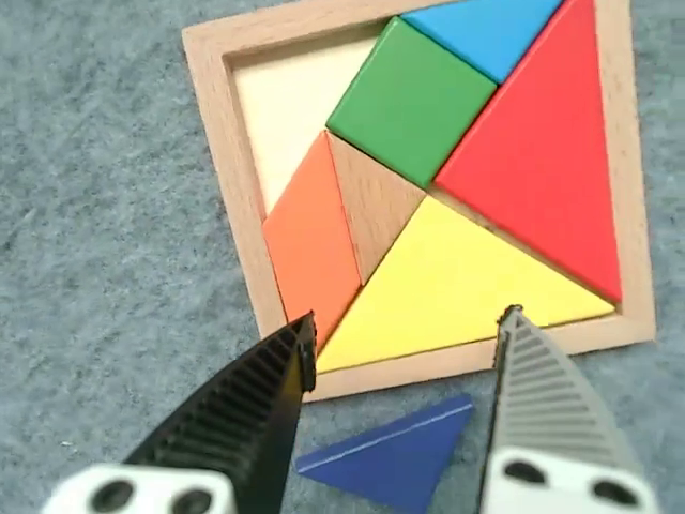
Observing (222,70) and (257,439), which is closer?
(257,439)

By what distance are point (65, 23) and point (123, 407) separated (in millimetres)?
128

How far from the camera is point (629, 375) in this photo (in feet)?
0.519

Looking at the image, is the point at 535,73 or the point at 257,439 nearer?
the point at 257,439

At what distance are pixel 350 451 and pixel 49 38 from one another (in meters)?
0.162

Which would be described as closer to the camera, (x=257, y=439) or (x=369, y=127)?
(x=257, y=439)

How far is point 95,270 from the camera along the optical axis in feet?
0.536

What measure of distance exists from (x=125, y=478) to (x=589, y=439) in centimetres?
7.3

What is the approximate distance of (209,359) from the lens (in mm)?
168

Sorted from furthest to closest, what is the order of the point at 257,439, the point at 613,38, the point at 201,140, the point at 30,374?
1. the point at 30,374
2. the point at 201,140
3. the point at 613,38
4. the point at 257,439

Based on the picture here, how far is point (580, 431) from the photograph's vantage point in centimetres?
8.1

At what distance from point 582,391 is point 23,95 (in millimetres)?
175

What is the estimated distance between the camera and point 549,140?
0.137 m

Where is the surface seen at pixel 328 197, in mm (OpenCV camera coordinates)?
(-4, -18, 144)

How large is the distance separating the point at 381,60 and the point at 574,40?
0.052 meters

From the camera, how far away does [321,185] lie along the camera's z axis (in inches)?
5.63

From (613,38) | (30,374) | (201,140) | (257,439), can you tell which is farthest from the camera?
(30,374)

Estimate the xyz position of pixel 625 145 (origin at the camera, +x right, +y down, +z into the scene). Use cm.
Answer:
(8.0, -3.2, 13.7)

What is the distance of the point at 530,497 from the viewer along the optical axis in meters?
0.068

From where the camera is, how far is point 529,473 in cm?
7.3

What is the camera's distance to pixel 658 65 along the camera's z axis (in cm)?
13.9

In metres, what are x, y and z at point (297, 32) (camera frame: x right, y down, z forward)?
(-0.012, -0.063, 0.135)

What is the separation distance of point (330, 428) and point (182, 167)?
102 mm
